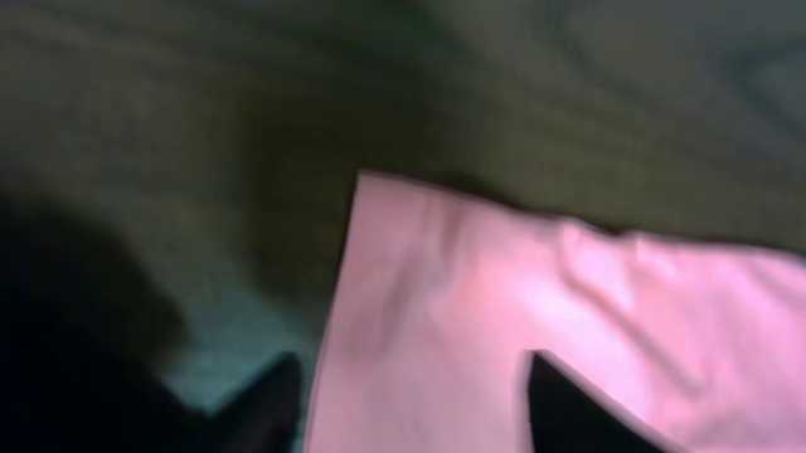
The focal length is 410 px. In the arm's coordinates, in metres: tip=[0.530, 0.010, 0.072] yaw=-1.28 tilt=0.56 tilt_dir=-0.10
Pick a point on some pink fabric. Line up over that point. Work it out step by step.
Pink fabric: at (480, 282)
Spot straight below the gripper: (360, 318)
Offset right in the image ≈ 0.052 m
Offset up in the image ≈ 0.015 m
Image right, in the arm's axes = (cos(yaw), sin(yaw)) = (cos(-1.28), sin(-1.28)) = (0.287, -0.958)
Image up, in the arm's axes = (-sin(yaw), cos(yaw)) = (0.958, 0.287)
Move = offset right · image right + offset up · image up = 0.052 · (0.287, -0.958) + 0.015 · (0.958, 0.287) = (0.029, -0.046) m
Target = tip + move = (0.530, 0.010) + (0.029, -0.046) = (0.559, -0.036) m
Length of the move = √(0.029² + (-0.046)²) = 0.054 m
Lined up before the move (within 0.02 m)? 0.054 ≥ 0.02, so no
